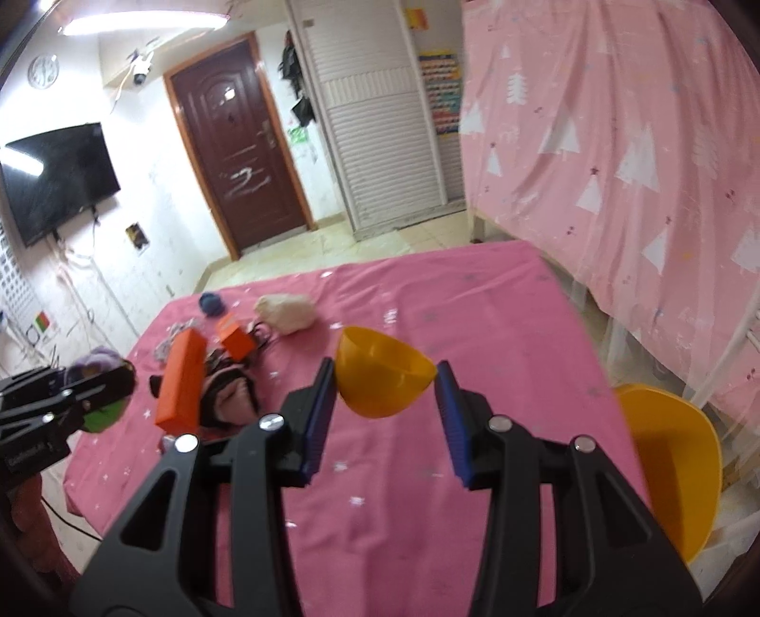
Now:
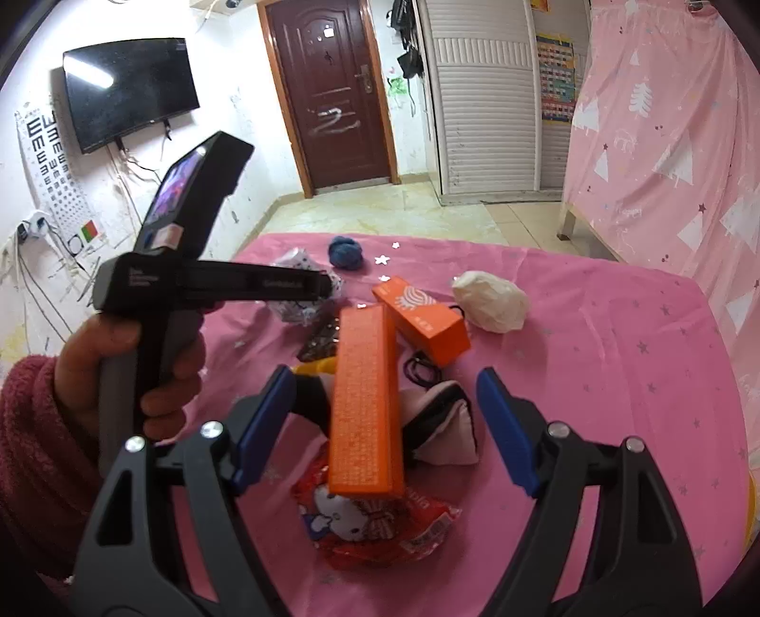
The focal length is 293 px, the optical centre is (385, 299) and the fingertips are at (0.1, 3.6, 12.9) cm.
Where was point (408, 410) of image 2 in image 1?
[203, 390]
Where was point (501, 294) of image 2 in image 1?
[275, 306]
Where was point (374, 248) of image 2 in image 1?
[232, 296]
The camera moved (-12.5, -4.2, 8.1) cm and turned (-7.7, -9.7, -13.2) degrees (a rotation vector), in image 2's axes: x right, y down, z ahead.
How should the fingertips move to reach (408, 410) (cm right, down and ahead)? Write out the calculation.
Match in image 1: (203, 390)
Lens distortion: too large to triangulate
Depth ≈ 13.0 cm
Right of the camera ≈ 1.1 cm
Down from the camera ≈ 5.2 cm
From the fingertips = (right, down, depth) − fingertips = (1.1, 5.2, 13.0) − (0.1, 3.6, 12.9) = (1.0, 1.6, 0.1) cm
Between the fingers? maybe
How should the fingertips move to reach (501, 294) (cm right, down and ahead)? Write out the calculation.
Match in image 1: (275, 306)
Lens distortion: too large to triangulate
Depth ≈ 18.0 cm
Right of the camera ≈ 7.6 cm
Down from the camera ≈ -0.3 cm
From the fingertips = (right, down, depth) − fingertips = (7.6, -0.3, 18.0) − (0.1, 3.6, 12.9) = (7.5, -3.9, 5.1) cm
Between the fingers? no
